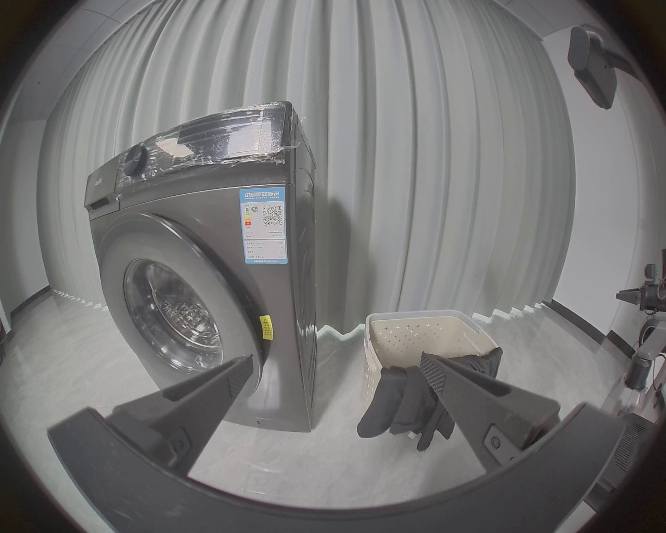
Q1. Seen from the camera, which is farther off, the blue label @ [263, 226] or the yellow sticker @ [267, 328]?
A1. The yellow sticker

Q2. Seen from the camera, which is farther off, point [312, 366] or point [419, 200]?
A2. Point [419, 200]

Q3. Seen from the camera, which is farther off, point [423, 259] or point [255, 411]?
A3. Point [423, 259]

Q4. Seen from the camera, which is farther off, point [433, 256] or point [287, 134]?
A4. Point [433, 256]

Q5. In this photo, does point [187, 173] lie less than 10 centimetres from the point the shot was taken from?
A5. No

